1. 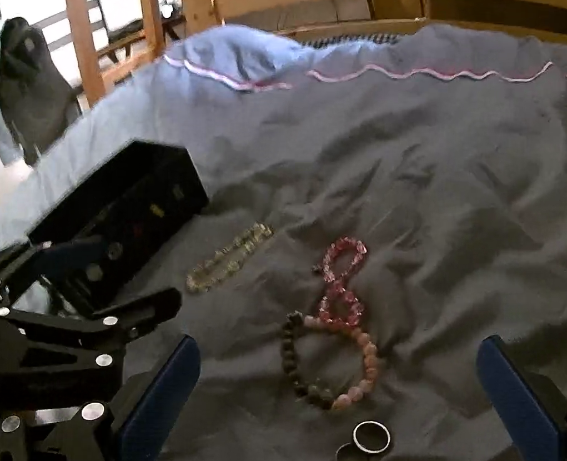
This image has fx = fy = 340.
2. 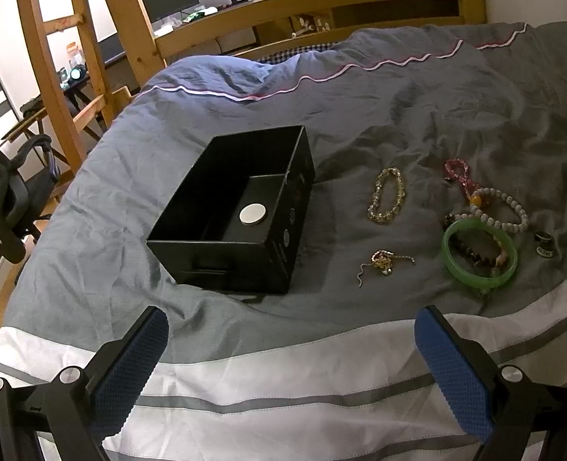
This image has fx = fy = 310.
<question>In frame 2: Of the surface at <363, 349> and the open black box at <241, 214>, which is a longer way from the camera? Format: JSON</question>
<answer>{"answer": "open black box at <241, 214>"}</answer>
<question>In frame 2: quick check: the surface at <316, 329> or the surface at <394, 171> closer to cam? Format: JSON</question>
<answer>{"answer": "surface at <316, 329>"}</answer>
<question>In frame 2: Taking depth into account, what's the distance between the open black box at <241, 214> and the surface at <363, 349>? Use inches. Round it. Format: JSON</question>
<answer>{"answer_in": 8}</answer>
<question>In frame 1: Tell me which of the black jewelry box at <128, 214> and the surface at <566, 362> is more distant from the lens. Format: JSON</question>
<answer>{"answer": "black jewelry box at <128, 214>"}</answer>
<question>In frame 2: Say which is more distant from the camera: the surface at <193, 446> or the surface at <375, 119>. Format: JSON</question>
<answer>{"answer": "surface at <375, 119>"}</answer>
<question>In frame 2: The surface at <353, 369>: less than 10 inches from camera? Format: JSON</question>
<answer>{"answer": true}</answer>
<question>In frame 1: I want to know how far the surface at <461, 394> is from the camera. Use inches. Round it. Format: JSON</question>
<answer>{"answer_in": 6}</answer>
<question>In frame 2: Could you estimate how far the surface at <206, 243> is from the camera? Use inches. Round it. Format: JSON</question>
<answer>{"answer_in": 9}</answer>
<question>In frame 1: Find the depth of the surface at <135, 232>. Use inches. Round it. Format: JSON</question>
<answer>{"answer_in": 11}</answer>
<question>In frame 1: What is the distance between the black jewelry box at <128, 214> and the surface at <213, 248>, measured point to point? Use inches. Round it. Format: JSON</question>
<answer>{"answer_in": 3}</answer>
